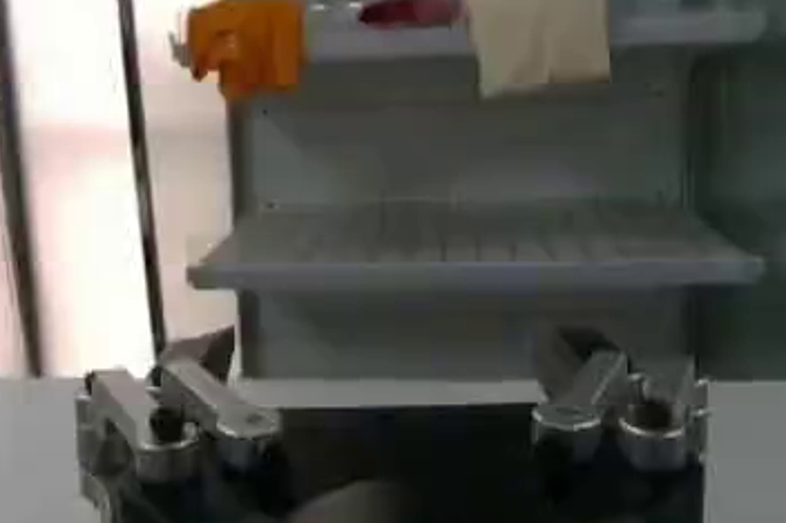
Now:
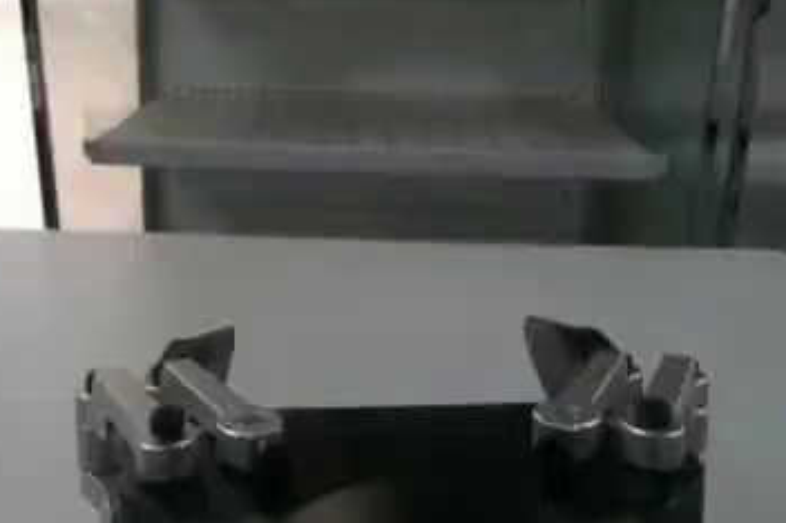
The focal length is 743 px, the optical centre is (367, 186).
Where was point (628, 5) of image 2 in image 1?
[710, 105]
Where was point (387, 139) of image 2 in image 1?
[477, 254]
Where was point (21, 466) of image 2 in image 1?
out of view
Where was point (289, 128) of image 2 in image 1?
[379, 246]
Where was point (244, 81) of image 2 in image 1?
[332, 198]
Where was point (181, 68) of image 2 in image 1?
[272, 188]
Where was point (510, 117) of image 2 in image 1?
[598, 223]
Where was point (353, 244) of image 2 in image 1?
[463, 387]
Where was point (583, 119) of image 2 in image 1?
[674, 222]
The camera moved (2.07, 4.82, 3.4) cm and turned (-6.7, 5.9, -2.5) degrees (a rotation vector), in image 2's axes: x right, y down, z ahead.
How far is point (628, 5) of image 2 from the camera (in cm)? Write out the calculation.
Same point in image 1: (710, 105)
Lens distortion: small
With the camera's turn undone = (710, 105) rotated by (6.7, -5.9, 2.5) degrees = (631, 34)
Disparity in y = 34 - 5 = 29 px
Pixels from centre = 34 - 186 = -152 px
Depth = (focal length * move down - pixels from centre * move ahead) / disparity = (743 * 4.82 - (-152) * 3.4) / 29 = (3581.26 - (-516.8)) / 29 = 4098.06 / 29 = 141.3 cm
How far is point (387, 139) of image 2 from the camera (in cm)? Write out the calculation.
Same point in image 1: (477, 254)
Lens distortion: small
With the camera's turn undone = (477, 254) rotated by (6.7, -5.9, 2.5) degrees = (398, 170)
Disparity in y = 170 - 139 = 31 px
Pixels from centre = 170 - 186 = -16 px
Depth = (focal length * move down - pixels from centre * move ahead) / disparity = (743 * 4.82 - (-16) * 3.4) / 31 = (3581.26 - (-54.4)) / 31 = 3635.66 / 31 = 117.3 cm
